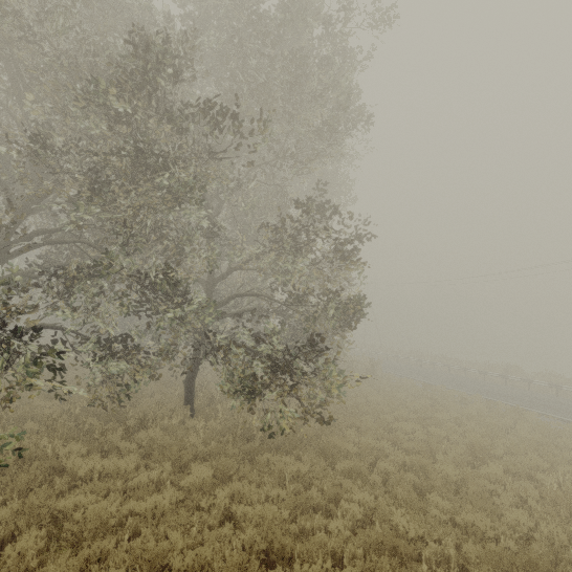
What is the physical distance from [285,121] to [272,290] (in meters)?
6.05

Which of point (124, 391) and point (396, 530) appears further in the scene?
point (124, 391)

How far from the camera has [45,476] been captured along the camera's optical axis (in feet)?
23.9

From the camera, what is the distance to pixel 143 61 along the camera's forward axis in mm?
6361

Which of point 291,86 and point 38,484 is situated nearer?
point 38,484

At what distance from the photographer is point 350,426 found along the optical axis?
1312cm

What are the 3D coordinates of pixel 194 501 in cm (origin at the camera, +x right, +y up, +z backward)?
(-188, -435, -680)

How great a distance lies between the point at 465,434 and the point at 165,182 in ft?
45.9

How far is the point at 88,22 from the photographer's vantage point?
932 centimetres

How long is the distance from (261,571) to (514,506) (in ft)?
21.6

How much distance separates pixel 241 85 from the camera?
11.8 m

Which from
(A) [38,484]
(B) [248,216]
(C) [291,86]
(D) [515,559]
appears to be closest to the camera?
(D) [515,559]

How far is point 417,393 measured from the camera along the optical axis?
68.1 feet

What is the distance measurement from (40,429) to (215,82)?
1272cm

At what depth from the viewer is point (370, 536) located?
598cm

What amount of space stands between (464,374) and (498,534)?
105 ft

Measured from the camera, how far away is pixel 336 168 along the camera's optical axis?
21.6 metres

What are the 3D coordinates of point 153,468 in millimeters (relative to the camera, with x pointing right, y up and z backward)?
(-3336, -4556, -8312)

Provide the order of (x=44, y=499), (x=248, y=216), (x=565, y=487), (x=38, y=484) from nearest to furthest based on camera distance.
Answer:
(x=44, y=499), (x=38, y=484), (x=565, y=487), (x=248, y=216)

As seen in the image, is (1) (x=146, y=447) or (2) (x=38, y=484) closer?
(2) (x=38, y=484)

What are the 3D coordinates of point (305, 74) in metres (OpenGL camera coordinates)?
(0.63, 7.26, -11.40)

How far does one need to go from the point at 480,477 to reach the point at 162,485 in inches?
311

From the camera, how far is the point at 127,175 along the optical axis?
744 centimetres
